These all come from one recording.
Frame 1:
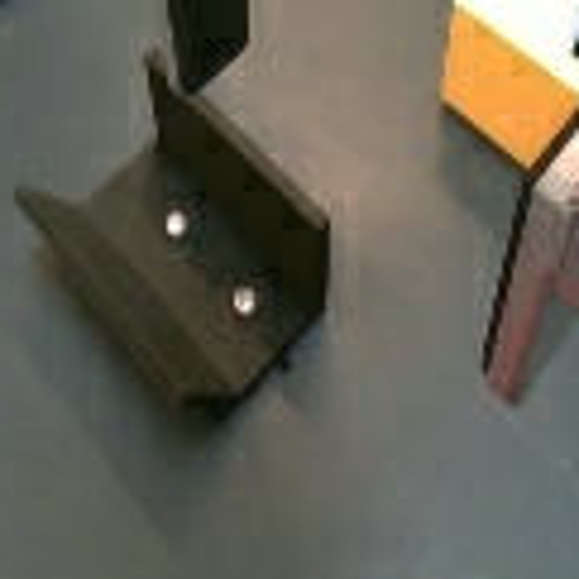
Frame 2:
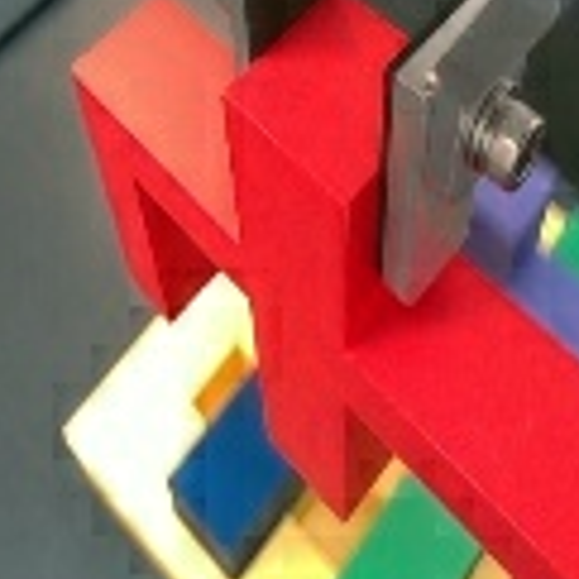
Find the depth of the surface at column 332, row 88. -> Approx. 137 mm.
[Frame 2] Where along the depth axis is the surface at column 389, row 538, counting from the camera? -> Approx. 289 mm.
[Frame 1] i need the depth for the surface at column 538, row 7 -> Approx. 377 mm.
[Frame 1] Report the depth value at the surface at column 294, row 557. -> Approx. 306 mm.
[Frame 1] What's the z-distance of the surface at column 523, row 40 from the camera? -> Approx. 365 mm.
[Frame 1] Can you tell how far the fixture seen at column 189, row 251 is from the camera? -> Approx. 371 mm.
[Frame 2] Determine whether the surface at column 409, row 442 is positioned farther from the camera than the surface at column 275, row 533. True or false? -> False.
